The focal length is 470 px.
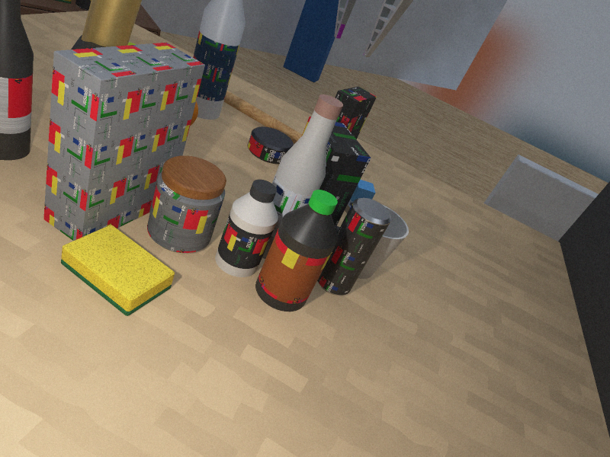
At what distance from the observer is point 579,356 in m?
0.734

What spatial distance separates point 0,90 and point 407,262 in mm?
615

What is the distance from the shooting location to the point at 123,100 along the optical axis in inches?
18.47

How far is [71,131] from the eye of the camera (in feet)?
1.552

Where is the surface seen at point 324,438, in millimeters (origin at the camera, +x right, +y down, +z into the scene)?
(19, 207, 460)

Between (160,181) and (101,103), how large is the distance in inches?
5.06

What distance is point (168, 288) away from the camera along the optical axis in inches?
20.99

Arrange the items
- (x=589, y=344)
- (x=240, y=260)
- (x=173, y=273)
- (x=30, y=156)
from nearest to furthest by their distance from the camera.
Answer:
(x=173, y=273), (x=240, y=260), (x=30, y=156), (x=589, y=344)

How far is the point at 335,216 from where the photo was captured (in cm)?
67.8

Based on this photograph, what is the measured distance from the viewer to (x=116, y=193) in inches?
21.43

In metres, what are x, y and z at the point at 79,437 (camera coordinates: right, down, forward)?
(-0.184, 0.171, 0.380)

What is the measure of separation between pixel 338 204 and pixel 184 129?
0.760ft

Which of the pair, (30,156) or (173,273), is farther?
(30,156)

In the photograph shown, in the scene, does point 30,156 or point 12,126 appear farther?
point 30,156

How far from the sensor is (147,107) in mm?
508

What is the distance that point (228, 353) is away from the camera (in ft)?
1.634

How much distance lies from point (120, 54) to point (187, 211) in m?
0.182

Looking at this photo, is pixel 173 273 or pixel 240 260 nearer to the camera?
pixel 173 273

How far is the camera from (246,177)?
2.616 ft

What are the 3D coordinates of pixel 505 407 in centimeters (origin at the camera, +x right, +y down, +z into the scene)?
(25.2, 22.6, 58.5)

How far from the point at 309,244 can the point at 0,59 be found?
0.414m

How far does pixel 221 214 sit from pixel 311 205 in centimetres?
21.5

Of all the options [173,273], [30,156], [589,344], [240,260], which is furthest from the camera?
[589,344]
